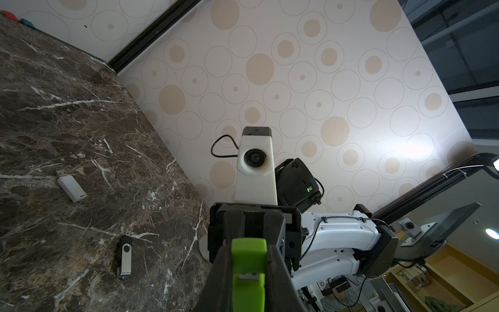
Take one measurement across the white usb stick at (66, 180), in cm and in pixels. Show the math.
Physical size ≈ 5.9 cm
Opposite edges: (58, 170), (81, 199)
Size in the image = √((81 - 58)² + (199 - 170)²) = 37 px
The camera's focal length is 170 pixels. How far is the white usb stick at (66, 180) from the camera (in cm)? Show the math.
Depth = focal length × physical size / size in the image = 170 × 5.9 / 37 = 27.1 cm
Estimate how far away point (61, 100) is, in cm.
35.8
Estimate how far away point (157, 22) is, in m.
0.621
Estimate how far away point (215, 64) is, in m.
0.654
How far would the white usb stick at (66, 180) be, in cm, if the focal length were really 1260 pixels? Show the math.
Depth = focal length × physical size / size in the image = 1260 × 5.9 / 37 = 200.9 cm
